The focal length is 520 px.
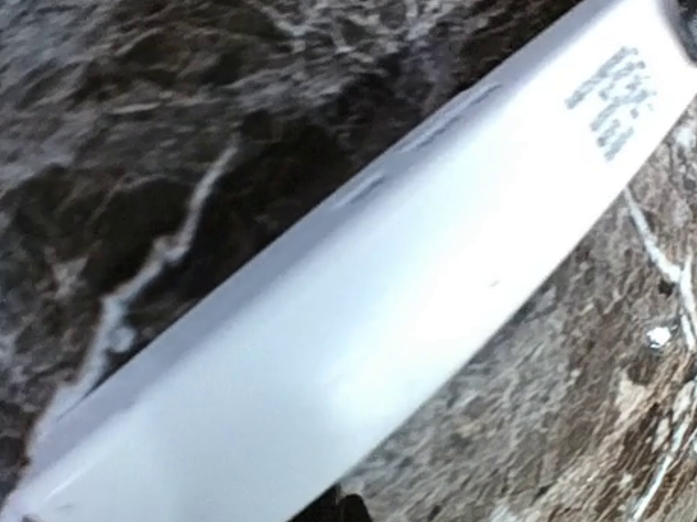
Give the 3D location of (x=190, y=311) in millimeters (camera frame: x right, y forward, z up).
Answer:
(-26, 84, -9)

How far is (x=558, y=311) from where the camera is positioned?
0.12 m

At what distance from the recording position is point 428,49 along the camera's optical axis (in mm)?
96

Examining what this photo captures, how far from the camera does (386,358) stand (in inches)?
2.74

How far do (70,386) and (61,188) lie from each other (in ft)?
0.11

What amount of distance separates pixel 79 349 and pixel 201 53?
0.05 metres

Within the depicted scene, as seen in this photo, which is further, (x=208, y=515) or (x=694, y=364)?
(x=694, y=364)

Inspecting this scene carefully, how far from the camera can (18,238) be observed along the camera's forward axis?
7.2 cm

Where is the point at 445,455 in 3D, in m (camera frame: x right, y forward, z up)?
(0.021, 0.108, -0.043)

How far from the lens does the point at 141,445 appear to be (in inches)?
2.45

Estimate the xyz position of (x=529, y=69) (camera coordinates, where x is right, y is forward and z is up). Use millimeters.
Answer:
(30, 78, 31)

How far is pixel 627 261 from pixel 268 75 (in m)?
0.10

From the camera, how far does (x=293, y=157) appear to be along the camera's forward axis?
0.289 feet

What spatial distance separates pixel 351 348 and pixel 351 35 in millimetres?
57

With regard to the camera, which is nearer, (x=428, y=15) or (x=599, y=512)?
(x=428, y=15)

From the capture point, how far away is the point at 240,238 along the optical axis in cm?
8.6

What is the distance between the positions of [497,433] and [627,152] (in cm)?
6.7

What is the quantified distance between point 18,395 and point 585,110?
0.11 m

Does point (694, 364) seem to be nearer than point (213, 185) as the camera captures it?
No

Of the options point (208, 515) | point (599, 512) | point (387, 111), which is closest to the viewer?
point (208, 515)

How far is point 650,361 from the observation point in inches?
5.29

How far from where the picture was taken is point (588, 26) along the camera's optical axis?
0.265 ft

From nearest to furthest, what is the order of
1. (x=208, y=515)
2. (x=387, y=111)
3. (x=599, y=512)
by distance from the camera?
(x=208, y=515), (x=387, y=111), (x=599, y=512)
